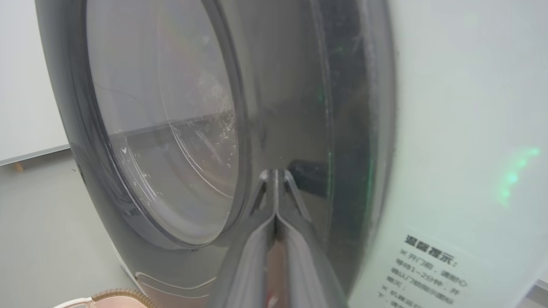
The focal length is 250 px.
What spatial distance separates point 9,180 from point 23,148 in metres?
0.159

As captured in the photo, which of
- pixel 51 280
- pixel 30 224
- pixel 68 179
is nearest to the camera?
pixel 51 280

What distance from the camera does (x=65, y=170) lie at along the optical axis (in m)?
0.969

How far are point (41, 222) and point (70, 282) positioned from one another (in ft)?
0.986

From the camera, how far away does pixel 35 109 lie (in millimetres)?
808

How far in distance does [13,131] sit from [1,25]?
0.319 meters

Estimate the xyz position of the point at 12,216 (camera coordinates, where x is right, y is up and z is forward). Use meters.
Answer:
(-0.803, -0.187, 0.703)

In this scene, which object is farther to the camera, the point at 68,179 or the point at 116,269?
the point at 68,179

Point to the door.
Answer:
(297, 98)

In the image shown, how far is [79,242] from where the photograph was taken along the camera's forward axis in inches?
24.83

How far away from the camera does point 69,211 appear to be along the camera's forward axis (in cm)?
74.6

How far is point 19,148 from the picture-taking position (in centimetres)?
79.0

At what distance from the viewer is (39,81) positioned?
80.4cm

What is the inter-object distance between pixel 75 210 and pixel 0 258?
0.220 meters

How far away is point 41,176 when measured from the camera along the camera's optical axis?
90.7 cm

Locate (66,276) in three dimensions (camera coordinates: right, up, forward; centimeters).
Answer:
(-47.8, -28.0, 52.7)

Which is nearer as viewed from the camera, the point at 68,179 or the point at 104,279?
the point at 104,279

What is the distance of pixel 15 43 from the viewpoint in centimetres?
74.4
